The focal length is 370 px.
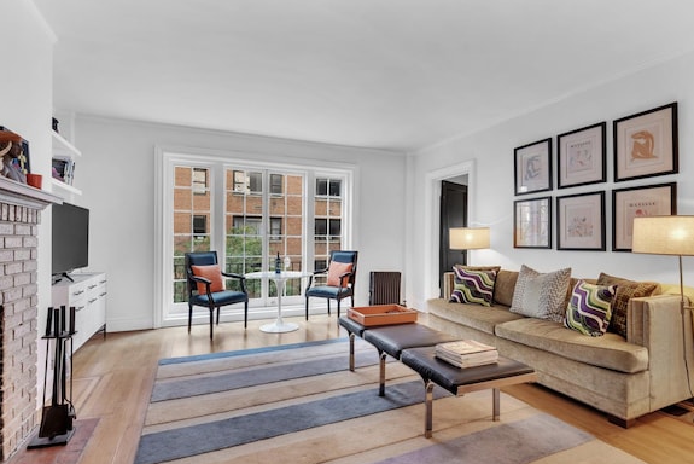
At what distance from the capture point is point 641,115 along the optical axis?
301 centimetres

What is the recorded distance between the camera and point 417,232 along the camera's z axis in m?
5.89

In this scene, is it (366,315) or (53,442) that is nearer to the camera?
(53,442)

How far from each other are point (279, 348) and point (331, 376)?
903mm

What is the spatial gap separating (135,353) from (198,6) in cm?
306

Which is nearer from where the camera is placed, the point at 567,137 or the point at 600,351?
the point at 600,351

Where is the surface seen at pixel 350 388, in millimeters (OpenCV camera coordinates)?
(27, 1156, 2722)

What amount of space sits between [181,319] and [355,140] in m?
3.29

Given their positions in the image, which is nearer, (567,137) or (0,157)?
(0,157)

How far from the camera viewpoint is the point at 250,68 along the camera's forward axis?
3050 mm

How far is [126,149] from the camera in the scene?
14.5 ft

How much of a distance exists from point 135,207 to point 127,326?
1414 mm

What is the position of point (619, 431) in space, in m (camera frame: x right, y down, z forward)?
(1.59, 1.17, 2.15)

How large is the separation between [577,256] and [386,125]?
98.6 inches

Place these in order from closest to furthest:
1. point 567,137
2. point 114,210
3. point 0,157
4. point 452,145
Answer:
point 0,157, point 567,137, point 114,210, point 452,145

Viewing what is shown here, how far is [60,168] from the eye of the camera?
3.50 m

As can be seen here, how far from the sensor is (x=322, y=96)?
3634 millimetres

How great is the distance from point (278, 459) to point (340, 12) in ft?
8.39

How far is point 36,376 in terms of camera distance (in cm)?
223

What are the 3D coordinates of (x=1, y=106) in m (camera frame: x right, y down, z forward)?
(-1.87, -0.67, 2.02)

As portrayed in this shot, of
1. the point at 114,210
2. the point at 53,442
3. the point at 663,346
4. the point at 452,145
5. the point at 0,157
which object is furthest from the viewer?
the point at 452,145

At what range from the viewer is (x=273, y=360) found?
3.33m

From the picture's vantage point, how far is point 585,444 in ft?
6.57
